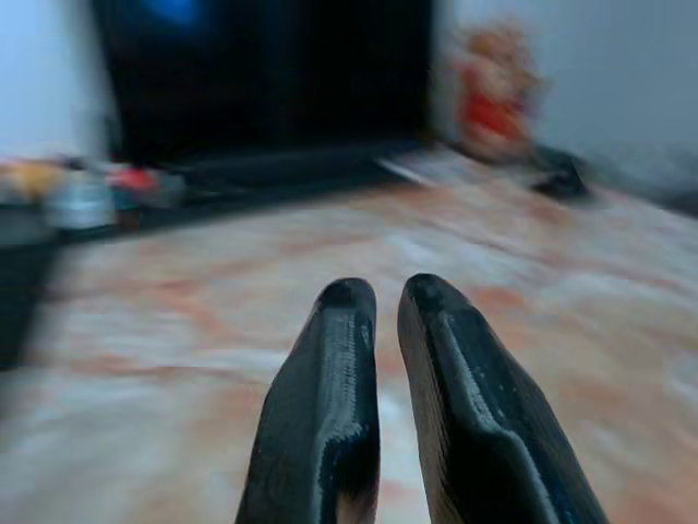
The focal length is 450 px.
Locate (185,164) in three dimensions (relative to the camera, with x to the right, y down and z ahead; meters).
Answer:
(-0.317, -0.185, 0.853)

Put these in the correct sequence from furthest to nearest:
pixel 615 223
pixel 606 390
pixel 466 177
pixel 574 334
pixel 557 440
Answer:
pixel 466 177 → pixel 615 223 → pixel 574 334 → pixel 606 390 → pixel 557 440

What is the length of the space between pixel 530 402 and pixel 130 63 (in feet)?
3.031

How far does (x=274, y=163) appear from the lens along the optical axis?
88.5 centimetres

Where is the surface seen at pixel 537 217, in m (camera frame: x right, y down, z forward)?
(0.315, -0.074, 0.759)

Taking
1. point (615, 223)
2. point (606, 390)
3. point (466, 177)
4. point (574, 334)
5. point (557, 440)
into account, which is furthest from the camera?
point (466, 177)

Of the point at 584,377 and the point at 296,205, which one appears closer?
the point at 584,377

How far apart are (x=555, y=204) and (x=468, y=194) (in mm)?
154

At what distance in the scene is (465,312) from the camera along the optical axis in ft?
0.252

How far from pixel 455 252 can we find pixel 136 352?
0.409 m

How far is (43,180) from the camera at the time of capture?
813 millimetres

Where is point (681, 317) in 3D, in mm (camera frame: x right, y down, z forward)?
(334, 57, 451)

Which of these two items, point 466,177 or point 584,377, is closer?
point 584,377

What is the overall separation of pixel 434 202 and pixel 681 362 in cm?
48.3

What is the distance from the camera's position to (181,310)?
48.9 centimetres

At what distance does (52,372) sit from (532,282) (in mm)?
506

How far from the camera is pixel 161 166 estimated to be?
0.846 metres

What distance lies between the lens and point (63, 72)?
32.62 inches

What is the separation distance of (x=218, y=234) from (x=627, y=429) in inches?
24.81

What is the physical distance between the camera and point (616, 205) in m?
0.802

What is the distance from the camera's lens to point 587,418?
1.114 feet

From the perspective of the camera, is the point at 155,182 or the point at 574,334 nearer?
the point at 574,334

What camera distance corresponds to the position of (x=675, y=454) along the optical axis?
309mm
